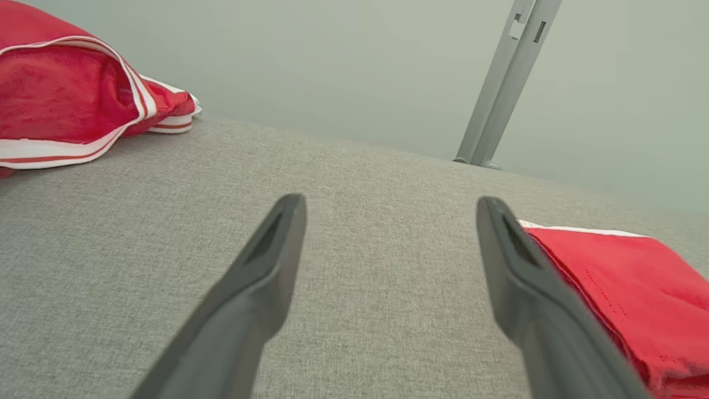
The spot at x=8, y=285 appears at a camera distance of 22.2 cm.
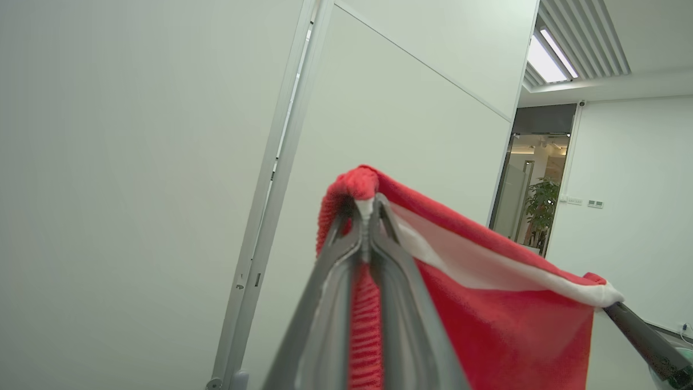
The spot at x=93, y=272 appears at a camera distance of 52.2 cm.
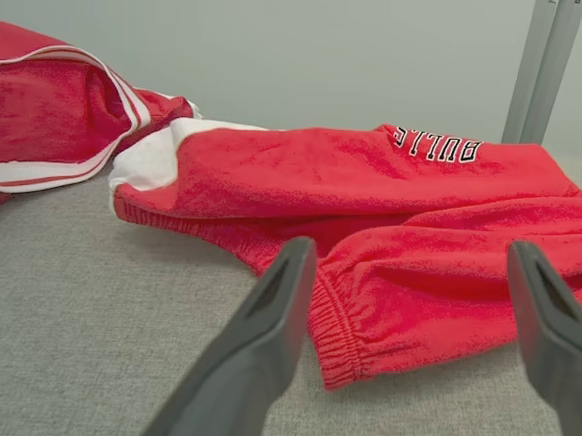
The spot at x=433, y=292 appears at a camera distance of 21.1 cm.
